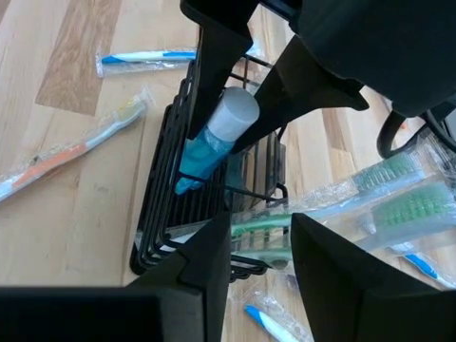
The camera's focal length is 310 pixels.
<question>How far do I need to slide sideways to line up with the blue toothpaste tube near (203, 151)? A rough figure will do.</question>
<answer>Estimate: 1 inch to the left.</answer>
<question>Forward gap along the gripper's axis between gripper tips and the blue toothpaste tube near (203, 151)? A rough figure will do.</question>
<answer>Roughly 3 inches.</answer>
